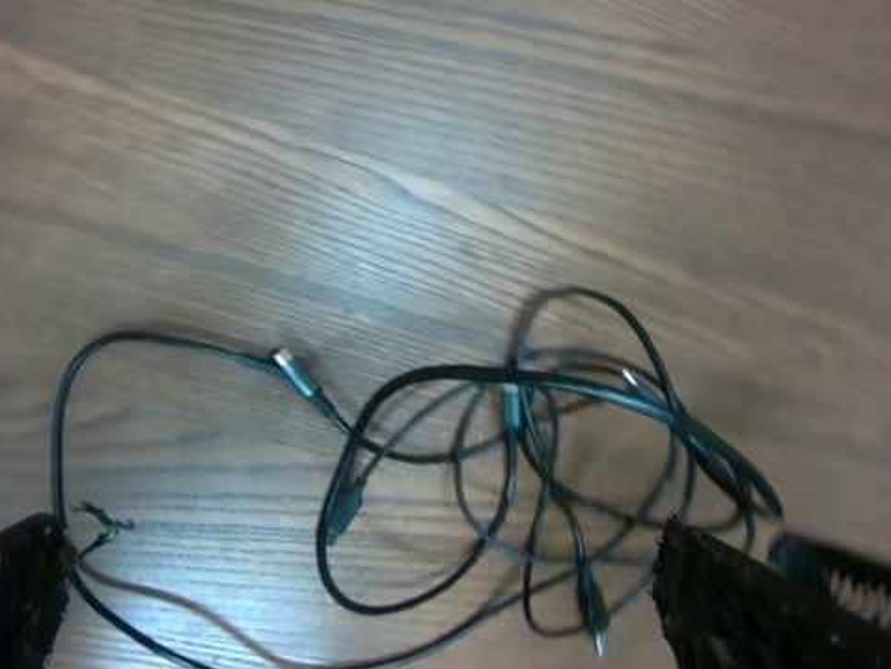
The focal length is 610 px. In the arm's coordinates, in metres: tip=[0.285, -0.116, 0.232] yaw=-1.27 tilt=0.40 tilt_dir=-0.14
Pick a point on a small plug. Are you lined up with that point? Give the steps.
Small plug: pixel (345, 505)
Going straight down, the gripper lands at: (289, 357)
Offset right in the image ≈ 0.031 m
Offset up in the image ≈ -0.086 m
Image right, in the arm's axes = (cos(yaw), sin(yaw)) = (cos(-1.27), sin(-1.27)) = (0.296, -0.955)
Image up, in the arm's axes = (-sin(yaw), cos(yaw)) = (0.955, 0.296)
Move = offset right · image right + offset up · image up = 0.031 · (0.296, -0.955) + (-0.086) · (0.955, 0.296) = (-0.073, -0.055) m
Target = tip + move = (0.285, -0.116) + (-0.073, -0.055) = (0.212, -0.171) m
Distance to move = √((-0.073)² + (-0.055)²) = 0.091 m
Lined up (within 0.02 m)? 0.091 ≥ 0.02, so no
